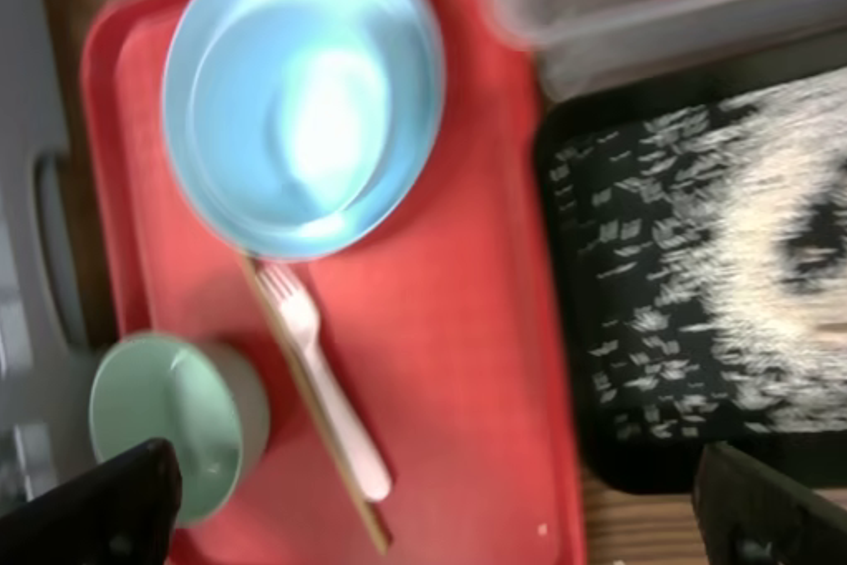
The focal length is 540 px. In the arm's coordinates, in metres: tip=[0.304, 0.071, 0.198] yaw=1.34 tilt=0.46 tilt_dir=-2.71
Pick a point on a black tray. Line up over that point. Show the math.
Black tray: at (832, 459)
Where the gripper would land: (544, 315)
Gap right in the picture ≈ 0.131 m
Gap up in the picture ≈ -0.061 m
Picture right, in the arm's axes = (cos(yaw), sin(yaw)) = (cos(1.34), sin(1.34)) = (0.229, 0.973)
Picture up, in the arm's axes = (-sin(yaw), cos(yaw)) = (-0.973, 0.229)
Move = gap right * picture right + gap up * picture up = 0.131 * (0.229, 0.973) + (-0.061) * (-0.973, 0.229) = (0.089, 0.113) m
New position = tip + move = (0.304, 0.071) + (0.089, 0.113) = (0.393, 0.184) m
Length of the move = sqrt(0.089^2 + 0.113^2) = 0.144 m
Lined up already (within 0.02 m)? 0.144 >= 0.02, so no
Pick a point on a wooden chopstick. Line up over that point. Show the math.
Wooden chopstick: at (368, 516)
Where the gripper would land: (544, 315)
Gap right in the picture ≈ -0.107 m
Gap up in the picture ≈ -0.136 m
Picture right, in the arm's axes = (cos(yaw), sin(yaw)) = (cos(1.34), sin(1.34)) = (0.229, 0.973)
Picture up, in the arm's axes = (-sin(yaw), cos(yaw)) = (-0.973, 0.229)
Move = gap right * picture right + gap up * picture up = -0.107 * (0.229, 0.973) + (-0.136) * (-0.973, 0.229) = (0.108, -0.135) m
New position = tip + move = (0.304, 0.071) + (0.108, -0.135) = (0.412, -0.064) m
Length of the move = sqrt(0.108^2 + (-0.135)^2) = 0.173 m
Lined up already (within 0.02 m)? 0.173 >= 0.02, so no
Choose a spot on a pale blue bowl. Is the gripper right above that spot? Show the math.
Pale blue bowl: at (305, 65)
Where the gripper would land: (544, 315)
Gap right in the picture ≈ -0.145 m
Gap up in the picture ≈ 0.141 m
Picture right, in the arm's axes = (cos(yaw), sin(yaw)) = (cos(1.34), sin(1.34)) = (0.229, 0.973)
Picture up, in the arm's axes = (-sin(yaw), cos(yaw)) = (-0.973, 0.229)
Move = gap right * picture right + gap up * picture up = -0.145 * (0.229, 0.973) + 0.141 * (-0.973, 0.229) = (-0.170, -0.109) m
New position = tip + move = (0.304, 0.071) + (-0.170, -0.109) = (0.134, -0.038) m
Length of the move = sqrt((-0.170)^2 + (-0.109)^2) = 0.202 m
Lined up (within 0.02 m)? 0.202 >= 0.02, so no
